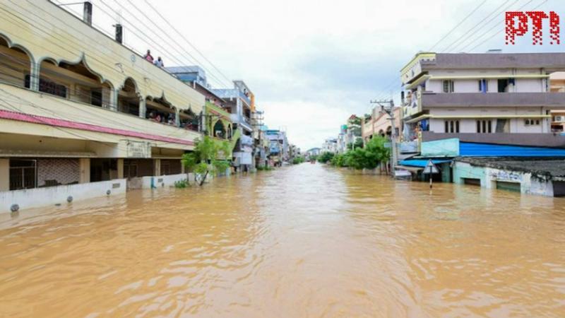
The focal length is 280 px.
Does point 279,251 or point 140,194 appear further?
point 140,194

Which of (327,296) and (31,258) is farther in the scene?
(31,258)

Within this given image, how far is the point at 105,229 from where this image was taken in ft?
28.3

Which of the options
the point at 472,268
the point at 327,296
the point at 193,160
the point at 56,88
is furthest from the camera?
the point at 193,160

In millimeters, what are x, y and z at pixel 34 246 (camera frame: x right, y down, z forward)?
(-6120, 2150, 6973)

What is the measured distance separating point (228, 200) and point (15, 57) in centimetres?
1139

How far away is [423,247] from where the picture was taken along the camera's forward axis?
21.7 feet

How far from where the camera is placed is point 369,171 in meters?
44.2

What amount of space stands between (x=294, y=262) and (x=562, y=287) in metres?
4.37

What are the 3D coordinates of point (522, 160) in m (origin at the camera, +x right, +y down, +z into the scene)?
(17.76, 0.13, 20.89)

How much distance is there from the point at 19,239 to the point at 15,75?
9.42 metres

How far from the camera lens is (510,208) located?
1143 centimetres

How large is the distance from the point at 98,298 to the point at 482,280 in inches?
244

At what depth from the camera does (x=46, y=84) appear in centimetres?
1453

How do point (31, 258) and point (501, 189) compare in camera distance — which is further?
point (501, 189)

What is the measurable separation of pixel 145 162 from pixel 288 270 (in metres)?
22.4

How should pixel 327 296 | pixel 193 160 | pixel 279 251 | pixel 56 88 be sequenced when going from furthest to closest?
pixel 193 160
pixel 56 88
pixel 279 251
pixel 327 296

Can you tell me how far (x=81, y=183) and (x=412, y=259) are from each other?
676 inches

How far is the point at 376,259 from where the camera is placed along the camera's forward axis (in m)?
5.89

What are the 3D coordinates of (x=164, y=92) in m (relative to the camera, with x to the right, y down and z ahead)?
(-9.50, -5.30, 22.72)

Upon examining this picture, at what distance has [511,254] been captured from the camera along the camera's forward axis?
19.9 ft

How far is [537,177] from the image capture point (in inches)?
587

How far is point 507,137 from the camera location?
978 inches
